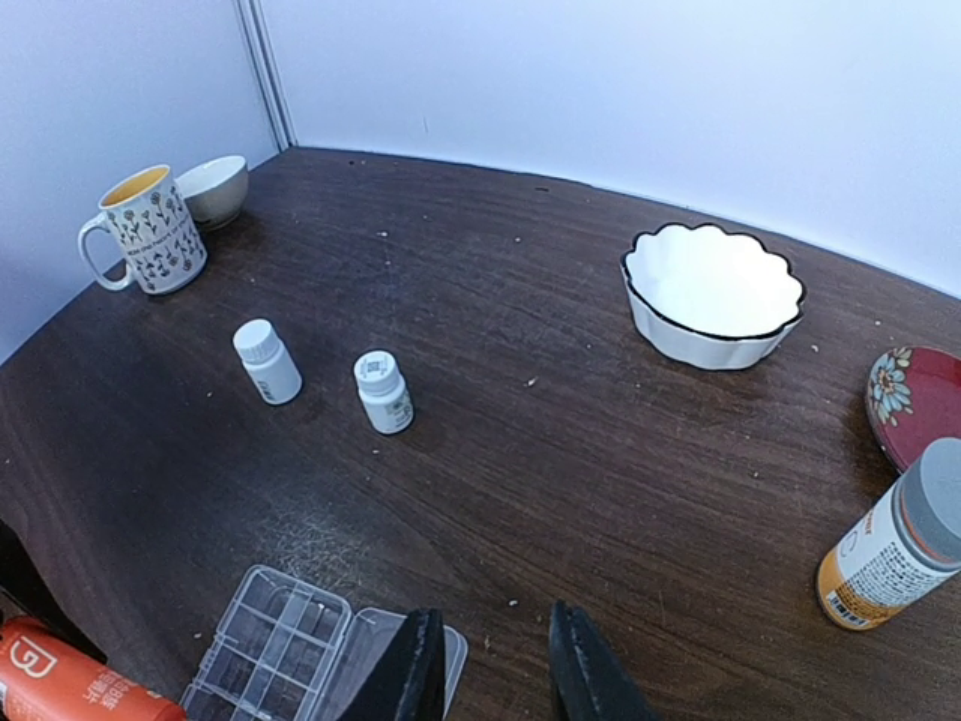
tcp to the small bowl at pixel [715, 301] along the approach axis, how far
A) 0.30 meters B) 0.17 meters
A) 0.30 meters
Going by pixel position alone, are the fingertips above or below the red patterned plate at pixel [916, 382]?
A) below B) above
A) below
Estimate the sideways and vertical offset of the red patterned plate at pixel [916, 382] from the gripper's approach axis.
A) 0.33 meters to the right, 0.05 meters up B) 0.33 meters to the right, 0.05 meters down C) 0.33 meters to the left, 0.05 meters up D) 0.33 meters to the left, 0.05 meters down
B) 0.33 meters to the right, 0.05 meters down
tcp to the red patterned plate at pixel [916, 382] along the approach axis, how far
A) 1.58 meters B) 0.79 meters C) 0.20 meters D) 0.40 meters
C) 0.20 meters
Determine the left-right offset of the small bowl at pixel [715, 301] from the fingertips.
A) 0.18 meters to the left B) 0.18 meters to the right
B) 0.18 meters to the right
